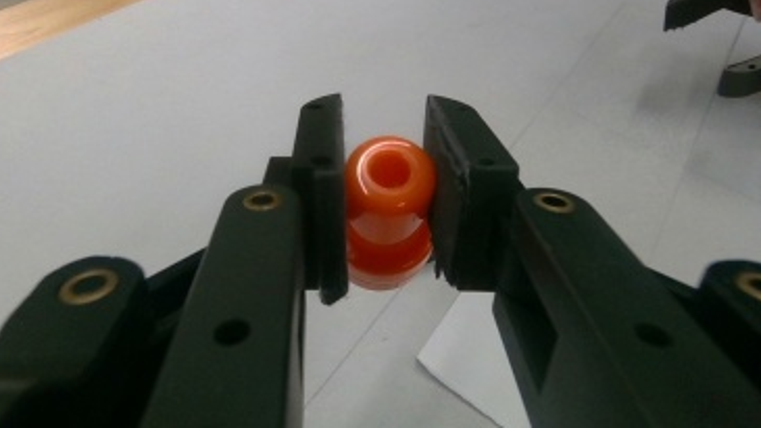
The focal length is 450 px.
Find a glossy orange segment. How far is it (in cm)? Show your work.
Location: (390, 170)
Endpoints: (389, 136), (389, 287)
Size in the image = 287 - 136 = 151 px
Actual size: about 3.6 cm
Distance = focal length * actual size / size in the image = 450 * 3.6 / 151 = 10.7 cm
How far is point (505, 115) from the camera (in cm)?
30.0
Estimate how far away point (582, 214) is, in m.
0.074
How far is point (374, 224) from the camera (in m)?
0.100
